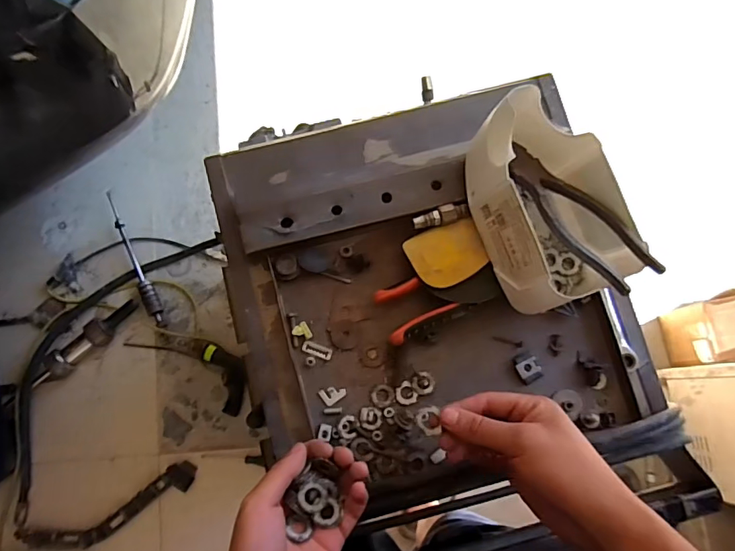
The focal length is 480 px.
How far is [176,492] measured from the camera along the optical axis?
4.014 ft

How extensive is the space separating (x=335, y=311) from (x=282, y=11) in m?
1.686

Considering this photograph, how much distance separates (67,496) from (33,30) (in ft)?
3.943

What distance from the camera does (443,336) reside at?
0.482 meters

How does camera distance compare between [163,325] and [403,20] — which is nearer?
[163,325]

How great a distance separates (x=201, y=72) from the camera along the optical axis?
1.574 m

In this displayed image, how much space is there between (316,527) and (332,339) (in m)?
0.174

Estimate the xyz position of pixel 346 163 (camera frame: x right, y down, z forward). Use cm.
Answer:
(-2.3, -11.6, 52.2)

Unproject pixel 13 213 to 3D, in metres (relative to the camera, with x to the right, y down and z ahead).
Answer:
(-0.993, -0.174, 1.298)

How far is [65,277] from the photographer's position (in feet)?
4.353

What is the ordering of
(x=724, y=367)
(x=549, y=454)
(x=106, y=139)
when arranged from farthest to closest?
1. (x=106, y=139)
2. (x=724, y=367)
3. (x=549, y=454)

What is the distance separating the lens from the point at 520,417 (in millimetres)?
364

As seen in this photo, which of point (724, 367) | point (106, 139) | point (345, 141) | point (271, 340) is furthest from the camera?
point (106, 139)

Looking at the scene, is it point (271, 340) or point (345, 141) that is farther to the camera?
point (345, 141)

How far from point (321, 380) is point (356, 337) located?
0.054 m

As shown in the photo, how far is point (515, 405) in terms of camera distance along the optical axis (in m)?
0.367

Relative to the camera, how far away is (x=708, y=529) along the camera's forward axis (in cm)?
130.5

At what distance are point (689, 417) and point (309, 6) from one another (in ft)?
6.077

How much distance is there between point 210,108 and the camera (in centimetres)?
155.3

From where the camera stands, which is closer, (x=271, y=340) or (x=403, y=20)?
(x=271, y=340)

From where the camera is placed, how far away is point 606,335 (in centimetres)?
48.9

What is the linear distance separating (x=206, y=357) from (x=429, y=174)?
1.005 m

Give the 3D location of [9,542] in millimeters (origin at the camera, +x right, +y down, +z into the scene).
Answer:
(-948, 708, 1155)
